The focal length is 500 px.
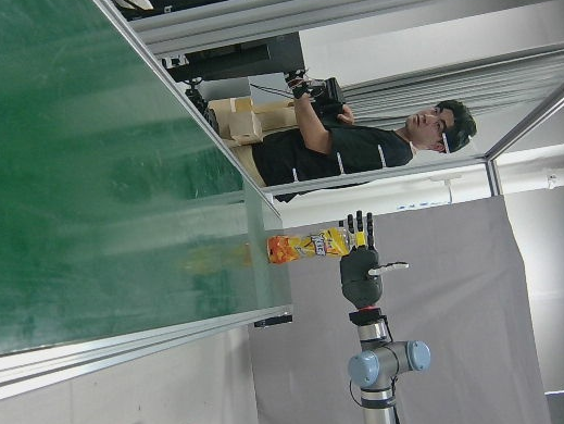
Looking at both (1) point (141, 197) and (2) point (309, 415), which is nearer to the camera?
(1) point (141, 197)

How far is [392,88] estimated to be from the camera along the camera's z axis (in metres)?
2.842

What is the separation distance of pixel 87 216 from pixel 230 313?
0.415m

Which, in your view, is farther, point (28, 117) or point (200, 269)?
point (200, 269)

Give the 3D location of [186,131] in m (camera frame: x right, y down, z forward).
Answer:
(-0.113, -0.095, 0.585)

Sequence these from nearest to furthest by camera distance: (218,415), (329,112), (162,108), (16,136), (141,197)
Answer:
(16,136) → (141,197) → (162,108) → (218,415) → (329,112)

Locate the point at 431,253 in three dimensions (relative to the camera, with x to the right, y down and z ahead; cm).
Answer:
(50.3, 14.0, 171.5)

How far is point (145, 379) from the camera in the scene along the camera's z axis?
2.813 feet

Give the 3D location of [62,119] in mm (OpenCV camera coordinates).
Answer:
(-130, -55, 291)

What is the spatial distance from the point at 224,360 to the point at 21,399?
0.889 meters

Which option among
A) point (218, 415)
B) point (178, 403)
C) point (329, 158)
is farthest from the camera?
point (329, 158)

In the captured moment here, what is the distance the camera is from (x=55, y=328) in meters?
0.255

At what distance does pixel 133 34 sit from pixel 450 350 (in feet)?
4.997

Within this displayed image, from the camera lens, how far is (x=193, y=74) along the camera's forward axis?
1.276 m

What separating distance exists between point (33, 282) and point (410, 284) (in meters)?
1.586

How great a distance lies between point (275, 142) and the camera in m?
2.018

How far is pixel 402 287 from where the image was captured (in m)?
1.716

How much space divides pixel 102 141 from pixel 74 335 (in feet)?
0.450

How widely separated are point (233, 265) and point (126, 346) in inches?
16.21

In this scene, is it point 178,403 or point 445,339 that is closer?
point 178,403

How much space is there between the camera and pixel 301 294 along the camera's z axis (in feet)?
5.731

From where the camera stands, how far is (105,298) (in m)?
0.317

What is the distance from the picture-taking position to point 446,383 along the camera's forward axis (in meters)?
1.646
